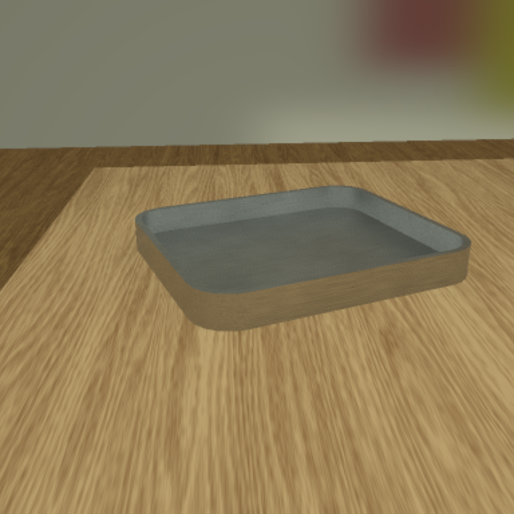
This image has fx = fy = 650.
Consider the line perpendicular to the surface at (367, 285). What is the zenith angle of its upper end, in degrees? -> Around 90°.
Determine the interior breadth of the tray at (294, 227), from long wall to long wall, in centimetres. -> Around 15 cm.
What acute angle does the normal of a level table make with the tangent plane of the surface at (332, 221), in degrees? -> Around 90°.
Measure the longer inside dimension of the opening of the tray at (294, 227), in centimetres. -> Around 17 cm.
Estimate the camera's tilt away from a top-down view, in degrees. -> Around 68°.
